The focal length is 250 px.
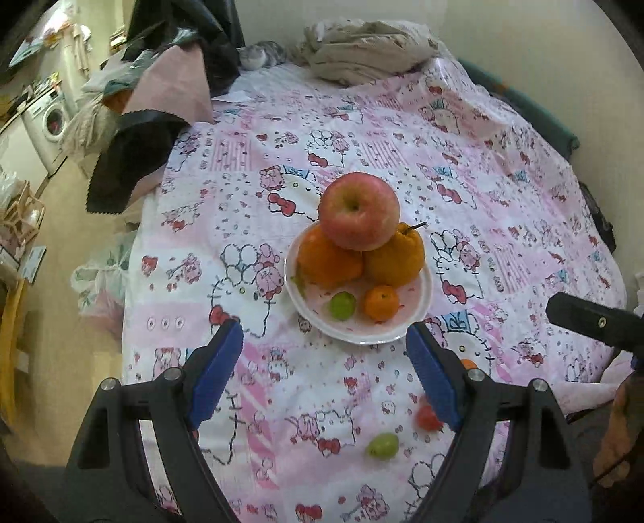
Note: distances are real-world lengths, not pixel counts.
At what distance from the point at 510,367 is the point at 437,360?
313 mm

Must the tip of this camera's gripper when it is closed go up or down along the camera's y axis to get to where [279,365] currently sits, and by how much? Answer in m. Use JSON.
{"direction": "down", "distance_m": 0.085}

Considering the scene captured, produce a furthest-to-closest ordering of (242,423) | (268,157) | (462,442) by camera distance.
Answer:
(268,157) > (242,423) > (462,442)

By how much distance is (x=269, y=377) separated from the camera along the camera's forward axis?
0.789 ft

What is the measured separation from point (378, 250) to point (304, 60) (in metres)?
1.212

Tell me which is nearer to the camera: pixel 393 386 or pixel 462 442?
pixel 462 442

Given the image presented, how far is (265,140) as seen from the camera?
49.1 cm

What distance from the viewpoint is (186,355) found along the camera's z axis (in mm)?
237

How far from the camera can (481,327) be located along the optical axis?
0.299 m

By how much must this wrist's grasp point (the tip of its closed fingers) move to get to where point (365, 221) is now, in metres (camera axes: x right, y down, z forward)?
(0.039, -0.068, 0.095)

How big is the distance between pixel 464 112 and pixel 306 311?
29.67 inches

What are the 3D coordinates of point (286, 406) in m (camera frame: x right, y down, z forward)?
(-0.039, 0.157, 0.226)

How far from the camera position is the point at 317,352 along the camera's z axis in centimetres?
26.8

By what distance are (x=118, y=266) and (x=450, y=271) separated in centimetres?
80.5

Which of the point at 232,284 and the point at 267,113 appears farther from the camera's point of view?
the point at 267,113

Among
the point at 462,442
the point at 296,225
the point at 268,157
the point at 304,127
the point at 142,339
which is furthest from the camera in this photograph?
the point at 304,127

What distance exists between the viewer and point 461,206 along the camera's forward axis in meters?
0.426

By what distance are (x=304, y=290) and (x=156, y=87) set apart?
47.1 centimetres

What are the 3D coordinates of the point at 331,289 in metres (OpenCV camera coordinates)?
(0.010, 0.042, 0.323)

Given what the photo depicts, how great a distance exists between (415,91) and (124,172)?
854 millimetres

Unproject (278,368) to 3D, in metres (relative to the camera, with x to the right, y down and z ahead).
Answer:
(-0.050, 0.122, 0.251)

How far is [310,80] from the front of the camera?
0.832 m

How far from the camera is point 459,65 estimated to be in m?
0.685

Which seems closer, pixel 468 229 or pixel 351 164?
pixel 468 229

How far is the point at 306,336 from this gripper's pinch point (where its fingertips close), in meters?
0.158

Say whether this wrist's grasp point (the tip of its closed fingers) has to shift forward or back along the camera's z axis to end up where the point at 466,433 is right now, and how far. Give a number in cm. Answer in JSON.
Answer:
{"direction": "back", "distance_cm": 8.5}

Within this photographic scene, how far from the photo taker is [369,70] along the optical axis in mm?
699
